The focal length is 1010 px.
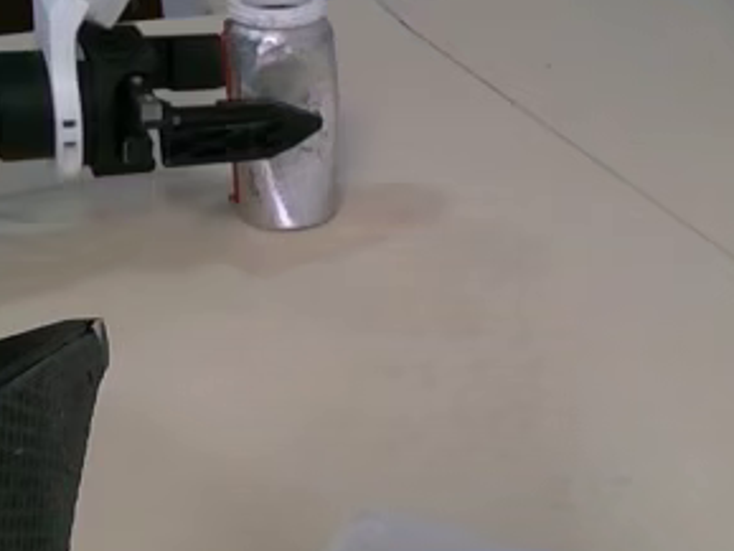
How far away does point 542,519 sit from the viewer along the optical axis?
1.072ft

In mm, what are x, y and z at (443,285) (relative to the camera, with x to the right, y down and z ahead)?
(34, 4, 449)

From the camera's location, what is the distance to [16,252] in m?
0.458

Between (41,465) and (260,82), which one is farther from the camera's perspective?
(260,82)

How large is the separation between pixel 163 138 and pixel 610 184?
0.248 meters

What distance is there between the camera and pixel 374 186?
528 millimetres

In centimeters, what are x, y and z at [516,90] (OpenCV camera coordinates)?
(9.8, -12.2, 65.2)

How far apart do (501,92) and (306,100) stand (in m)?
0.224

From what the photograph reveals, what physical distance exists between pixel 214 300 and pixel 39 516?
0.351 m

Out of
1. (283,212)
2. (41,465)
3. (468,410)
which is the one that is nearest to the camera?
(41,465)

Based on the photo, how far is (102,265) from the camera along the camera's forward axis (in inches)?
17.72

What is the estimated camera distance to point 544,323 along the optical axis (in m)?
0.426

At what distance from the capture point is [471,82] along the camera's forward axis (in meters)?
0.663

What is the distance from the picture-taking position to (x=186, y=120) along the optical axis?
42.6cm

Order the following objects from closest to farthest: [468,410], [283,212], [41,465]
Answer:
[41,465]
[468,410]
[283,212]

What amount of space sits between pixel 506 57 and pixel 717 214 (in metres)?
0.239

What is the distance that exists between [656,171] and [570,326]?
0.172 metres

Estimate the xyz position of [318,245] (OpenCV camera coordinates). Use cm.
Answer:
(-2.3, -1.5, 47.4)

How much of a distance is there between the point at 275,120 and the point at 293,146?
1.8 cm

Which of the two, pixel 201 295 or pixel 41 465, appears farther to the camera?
pixel 201 295

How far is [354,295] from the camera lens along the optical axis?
0.438 metres

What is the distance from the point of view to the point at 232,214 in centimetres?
49.7

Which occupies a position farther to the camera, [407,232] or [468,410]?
[407,232]
